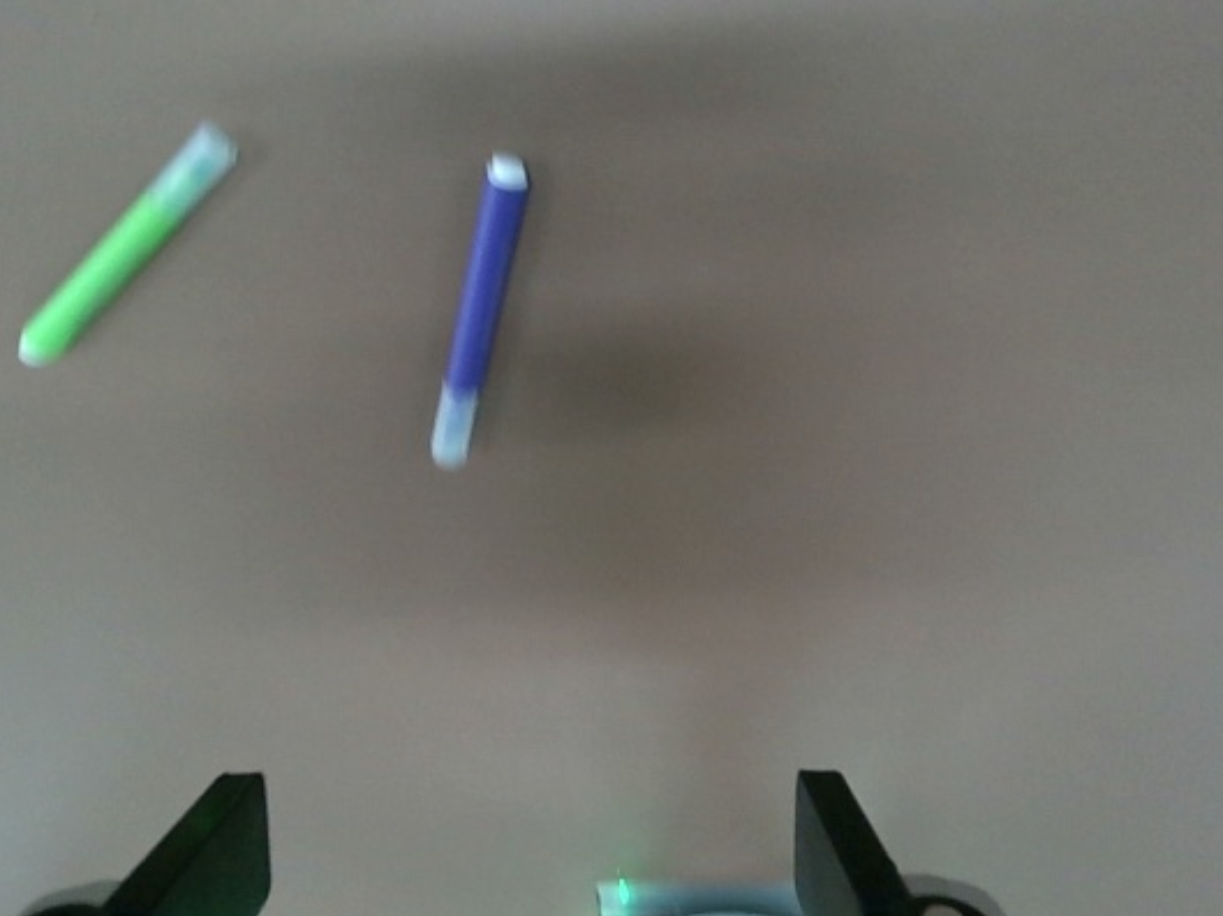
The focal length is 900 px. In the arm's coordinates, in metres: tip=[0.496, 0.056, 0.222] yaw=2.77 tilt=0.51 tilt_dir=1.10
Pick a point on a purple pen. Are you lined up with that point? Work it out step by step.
Purple pen: pixel (502, 200)
Where the gripper would land: (592, 284)
Error right in the image ≈ -0.032 m
Error up in the image ≈ 0.036 m
Image right, in the arm's axes = (cos(yaw), sin(yaw)) = (cos(2.77), sin(2.77)) = (-0.932, 0.363)
Image up, in the arm's axes = (-sin(yaw), cos(yaw)) = (-0.363, -0.932)
Move = error right × image right + error up × image up = -0.032 × (-0.932, 0.363) + 0.036 × (-0.363, -0.932) = (0.017, -0.045) m
Target = tip + move = (0.496, 0.056) + (0.017, -0.045) = (0.513, 0.011) m
Distance to move = √(0.017² + (-0.045)²) = 0.048 m
Lined up (within 0.02 m)? 0.048 ≥ 0.02, so no
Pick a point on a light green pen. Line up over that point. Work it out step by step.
Light green pen: pixel (209, 153)
Where the gripper would land: (592, 284)
Error right in the image ≈ -0.141 m
Error up in the image ≈ 0.053 m
Image right, in the arm's axes = (cos(yaw), sin(yaw)) = (cos(2.77), sin(2.77)) = (-0.932, 0.363)
Image up, in the arm's axes = (-sin(yaw), cos(yaw)) = (-0.363, -0.932)
Move = error right × image right + error up × image up = -0.141 × (-0.932, 0.363) + 0.053 × (-0.363, -0.932) = (0.112, -0.101) m
Target = tip + move = (0.496, 0.056) + (0.112, -0.101) = (0.608, -0.045) m
Distance to move = √(0.112² + (-0.101)²) = 0.151 m
Lined up before moving (within 0.02 m)? 0.151 ≥ 0.02, so no
